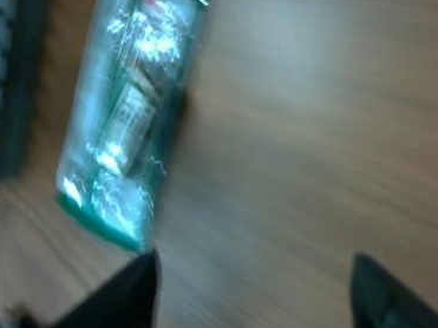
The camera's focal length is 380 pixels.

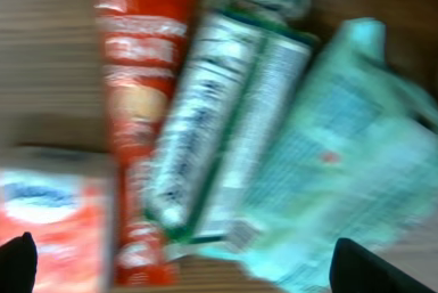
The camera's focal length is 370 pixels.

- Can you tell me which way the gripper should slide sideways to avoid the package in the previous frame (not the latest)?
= right
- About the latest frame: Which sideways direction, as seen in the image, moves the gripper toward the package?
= left
